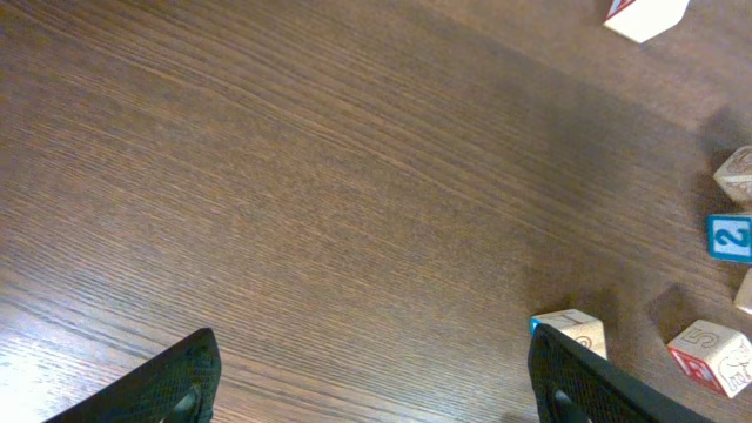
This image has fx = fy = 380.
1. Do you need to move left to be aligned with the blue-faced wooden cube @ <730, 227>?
No
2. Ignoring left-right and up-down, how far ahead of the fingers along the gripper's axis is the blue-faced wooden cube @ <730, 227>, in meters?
Approx. 0.150 meters
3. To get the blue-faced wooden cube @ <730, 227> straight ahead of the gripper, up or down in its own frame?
Down
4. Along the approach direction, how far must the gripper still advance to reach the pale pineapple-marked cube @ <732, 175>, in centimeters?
Approx. 16.8 centimeters
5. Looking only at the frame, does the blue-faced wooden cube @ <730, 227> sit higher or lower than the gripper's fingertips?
Higher
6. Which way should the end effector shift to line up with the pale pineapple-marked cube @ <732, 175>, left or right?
Right
